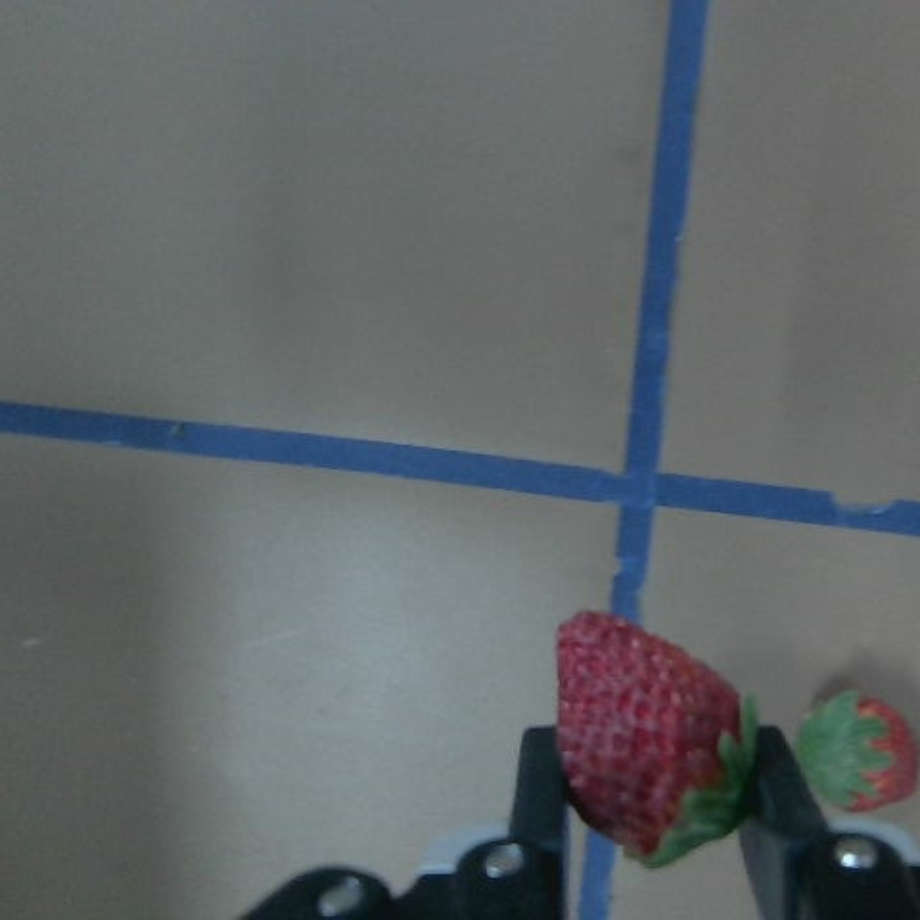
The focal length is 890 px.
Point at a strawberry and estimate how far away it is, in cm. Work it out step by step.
Location: (656, 736)
Endpoints: (653, 865), (658, 637)
Apparent size = √((658 − 653)² + (865 − 637)²) = 228 px
True size ≈ 3.5 cm
Distance = focal length × true size / apparent size = 890 × 3.5 / 228 = 13.7 cm
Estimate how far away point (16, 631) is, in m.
0.28
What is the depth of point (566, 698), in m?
0.14
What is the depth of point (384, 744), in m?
0.28
